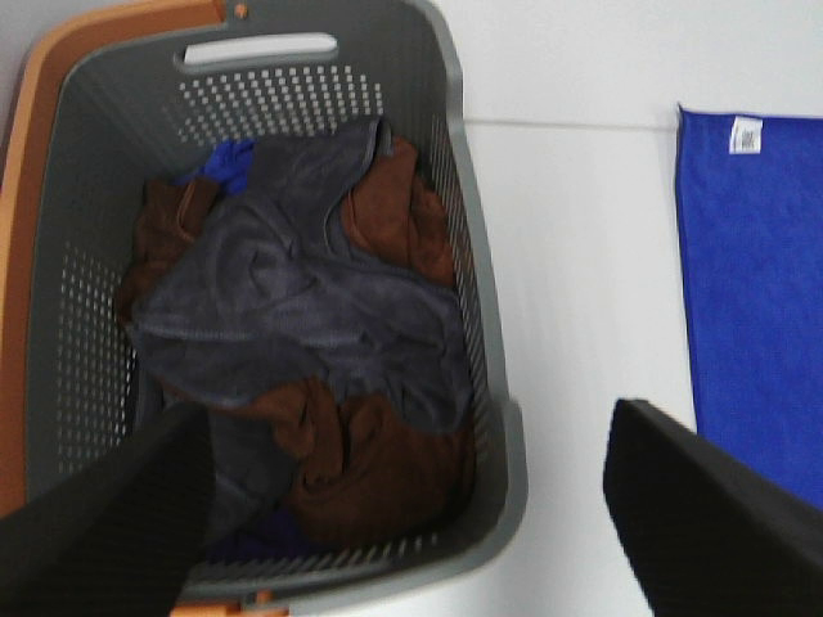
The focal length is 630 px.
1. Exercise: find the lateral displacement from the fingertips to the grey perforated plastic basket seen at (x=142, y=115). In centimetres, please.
From here, 19.4 cm to the left.
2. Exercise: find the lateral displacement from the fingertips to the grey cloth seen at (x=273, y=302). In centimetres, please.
From here, 9.8 cm to the left.
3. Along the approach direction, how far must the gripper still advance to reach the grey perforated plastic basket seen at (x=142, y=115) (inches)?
Estimated 15.4 in.
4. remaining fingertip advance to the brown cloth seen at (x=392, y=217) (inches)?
I'd say 15.0 in.
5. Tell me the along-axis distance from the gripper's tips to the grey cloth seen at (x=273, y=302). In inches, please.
It's 13.5 in.
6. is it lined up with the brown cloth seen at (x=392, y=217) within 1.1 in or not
no
